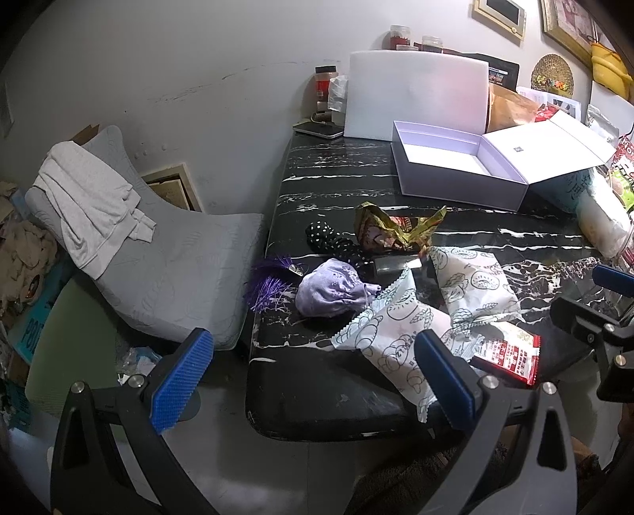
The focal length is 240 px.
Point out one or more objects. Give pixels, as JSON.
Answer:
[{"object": "scuffed grey-white wall", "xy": [178, 59]}]

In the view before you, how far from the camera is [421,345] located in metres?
0.10

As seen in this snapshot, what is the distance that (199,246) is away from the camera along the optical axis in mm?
726

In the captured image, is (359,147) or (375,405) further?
(359,147)

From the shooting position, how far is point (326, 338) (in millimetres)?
213

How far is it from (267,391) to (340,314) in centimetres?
10.1

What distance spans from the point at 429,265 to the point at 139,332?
0.90 m

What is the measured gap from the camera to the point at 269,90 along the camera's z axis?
623mm

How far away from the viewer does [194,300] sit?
1.934 ft

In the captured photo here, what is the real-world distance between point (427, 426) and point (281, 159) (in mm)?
834

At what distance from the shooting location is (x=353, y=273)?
212mm

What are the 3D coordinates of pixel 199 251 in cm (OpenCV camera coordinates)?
(-36.3, -1.2, 71.2)

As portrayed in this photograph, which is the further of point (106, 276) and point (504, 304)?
point (106, 276)

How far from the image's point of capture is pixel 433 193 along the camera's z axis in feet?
1.11

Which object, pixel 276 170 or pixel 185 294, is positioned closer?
pixel 185 294

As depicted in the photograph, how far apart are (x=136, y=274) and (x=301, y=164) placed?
58.3 centimetres

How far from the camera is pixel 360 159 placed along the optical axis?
45.2 centimetres

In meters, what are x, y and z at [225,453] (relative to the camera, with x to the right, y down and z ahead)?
(-0.335, 0.748, 0.649)
